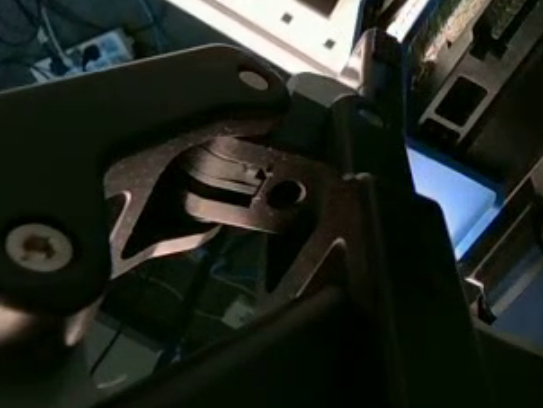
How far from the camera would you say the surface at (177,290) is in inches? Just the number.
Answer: 76.8
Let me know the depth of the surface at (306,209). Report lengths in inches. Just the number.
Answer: 4.6
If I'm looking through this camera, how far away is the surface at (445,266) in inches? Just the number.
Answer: 3.5
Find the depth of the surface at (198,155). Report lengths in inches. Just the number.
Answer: 4.2
